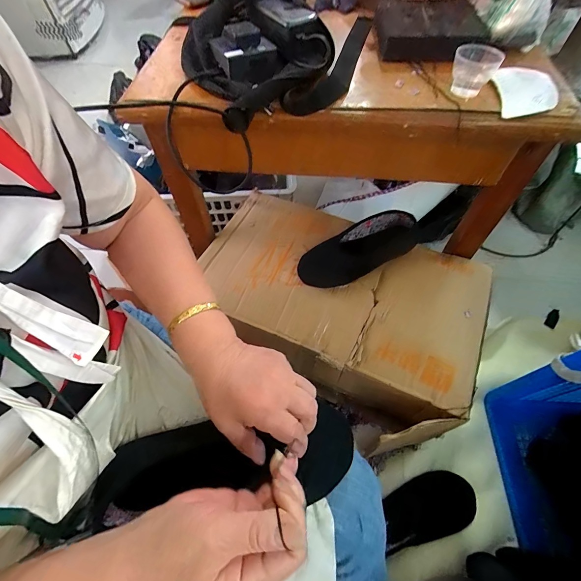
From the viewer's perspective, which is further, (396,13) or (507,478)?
(507,478)

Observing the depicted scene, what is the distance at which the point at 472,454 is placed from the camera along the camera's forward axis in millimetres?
712

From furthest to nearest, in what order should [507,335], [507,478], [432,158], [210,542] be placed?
[507,335]
[507,478]
[432,158]
[210,542]

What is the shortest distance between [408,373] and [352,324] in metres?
0.12

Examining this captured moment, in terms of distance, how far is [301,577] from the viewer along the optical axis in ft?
1.03

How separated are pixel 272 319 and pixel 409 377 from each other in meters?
0.26

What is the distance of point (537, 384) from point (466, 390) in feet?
0.81

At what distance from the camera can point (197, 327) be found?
307 mm

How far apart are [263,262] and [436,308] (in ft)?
1.09

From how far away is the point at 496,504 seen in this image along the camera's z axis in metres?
0.68

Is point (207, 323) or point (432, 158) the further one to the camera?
point (432, 158)

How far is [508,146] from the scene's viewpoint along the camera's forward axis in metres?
0.44

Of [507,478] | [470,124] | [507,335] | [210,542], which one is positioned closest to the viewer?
[210,542]

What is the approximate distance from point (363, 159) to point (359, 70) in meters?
0.13

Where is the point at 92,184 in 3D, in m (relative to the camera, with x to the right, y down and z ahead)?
(-0.161, -0.086, 0.257)

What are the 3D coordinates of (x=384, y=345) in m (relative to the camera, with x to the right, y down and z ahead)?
(0.162, 0.095, 0.546)

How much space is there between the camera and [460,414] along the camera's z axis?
1.636 feet

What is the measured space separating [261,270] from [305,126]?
0.28 m

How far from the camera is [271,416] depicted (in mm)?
270

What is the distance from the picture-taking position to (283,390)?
288mm

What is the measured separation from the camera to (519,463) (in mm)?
712

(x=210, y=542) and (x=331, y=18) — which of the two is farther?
(x=331, y=18)

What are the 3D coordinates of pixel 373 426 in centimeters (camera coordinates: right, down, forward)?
(19.1, 31.1, 72.5)
